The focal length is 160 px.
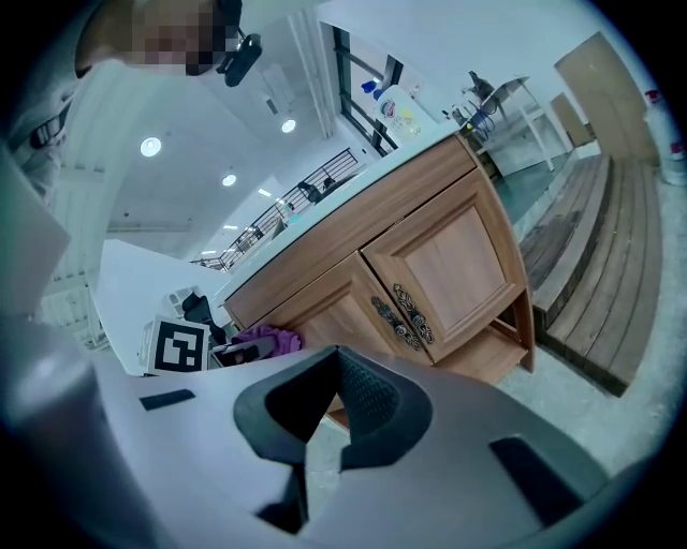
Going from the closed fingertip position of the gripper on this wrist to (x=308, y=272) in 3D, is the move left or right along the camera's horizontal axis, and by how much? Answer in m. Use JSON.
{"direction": "left", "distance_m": 0.046}

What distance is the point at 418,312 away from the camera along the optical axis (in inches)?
10.34

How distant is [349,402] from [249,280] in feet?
0.88

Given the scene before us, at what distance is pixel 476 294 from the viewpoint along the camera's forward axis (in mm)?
260

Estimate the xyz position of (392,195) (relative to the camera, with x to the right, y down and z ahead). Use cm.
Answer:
(8.3, -11.8, 24.0)

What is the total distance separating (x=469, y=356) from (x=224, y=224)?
284.76 inches

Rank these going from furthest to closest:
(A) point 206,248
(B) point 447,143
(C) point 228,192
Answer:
(A) point 206,248 → (C) point 228,192 → (B) point 447,143

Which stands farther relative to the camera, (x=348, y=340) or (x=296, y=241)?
(x=348, y=340)

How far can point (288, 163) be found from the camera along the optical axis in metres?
5.35

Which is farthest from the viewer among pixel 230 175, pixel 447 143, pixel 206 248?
pixel 206 248

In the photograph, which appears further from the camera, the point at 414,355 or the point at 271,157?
the point at 271,157

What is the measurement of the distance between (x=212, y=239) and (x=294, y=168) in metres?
4.18

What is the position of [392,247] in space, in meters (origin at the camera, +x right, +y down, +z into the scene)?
(0.084, -0.036, 0.252)

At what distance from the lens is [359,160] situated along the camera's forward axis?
525.9cm

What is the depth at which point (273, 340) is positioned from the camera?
0.844 ft

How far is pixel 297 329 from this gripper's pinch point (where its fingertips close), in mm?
212

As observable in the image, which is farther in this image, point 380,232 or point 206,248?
point 206,248

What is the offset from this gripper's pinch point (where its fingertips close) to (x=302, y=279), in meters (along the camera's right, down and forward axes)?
(-0.057, -0.036, 0.165)

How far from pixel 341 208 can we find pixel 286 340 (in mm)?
249

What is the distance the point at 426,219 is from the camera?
0.24 m

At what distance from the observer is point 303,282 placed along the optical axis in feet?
0.89

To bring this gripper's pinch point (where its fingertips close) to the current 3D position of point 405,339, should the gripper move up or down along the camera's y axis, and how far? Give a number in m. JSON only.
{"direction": "down", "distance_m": 0.075}

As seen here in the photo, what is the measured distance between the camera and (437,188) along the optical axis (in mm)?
232

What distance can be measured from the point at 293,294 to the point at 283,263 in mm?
57

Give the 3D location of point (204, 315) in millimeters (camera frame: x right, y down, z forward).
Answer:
(-1737, 595, 1688)

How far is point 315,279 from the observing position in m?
0.27

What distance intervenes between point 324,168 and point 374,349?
6533 millimetres
